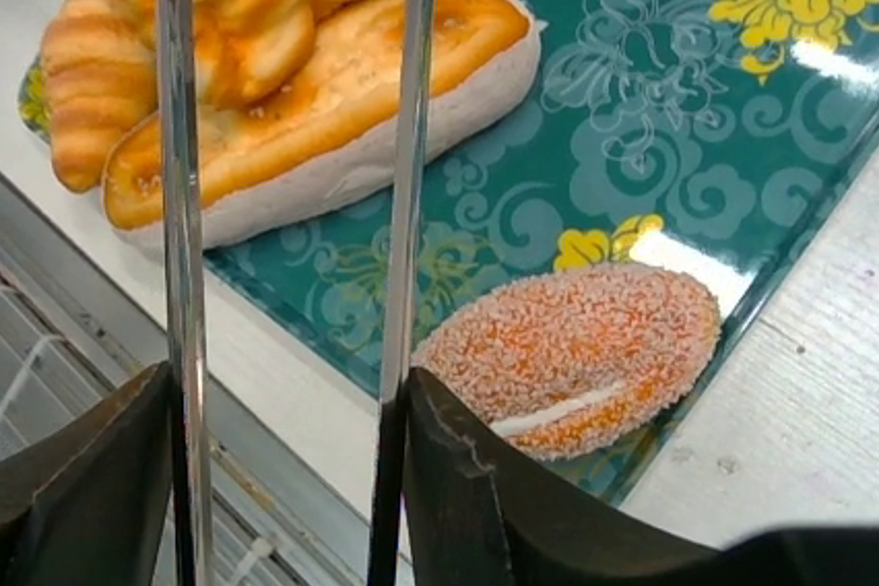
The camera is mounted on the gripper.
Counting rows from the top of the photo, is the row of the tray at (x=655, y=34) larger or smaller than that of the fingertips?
smaller
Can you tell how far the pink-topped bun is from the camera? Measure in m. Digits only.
0.263
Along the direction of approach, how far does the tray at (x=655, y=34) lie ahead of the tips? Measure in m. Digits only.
0.201
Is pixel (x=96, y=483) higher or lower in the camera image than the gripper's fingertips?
lower
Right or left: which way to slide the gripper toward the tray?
right
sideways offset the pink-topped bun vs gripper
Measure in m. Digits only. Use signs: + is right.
+0.087
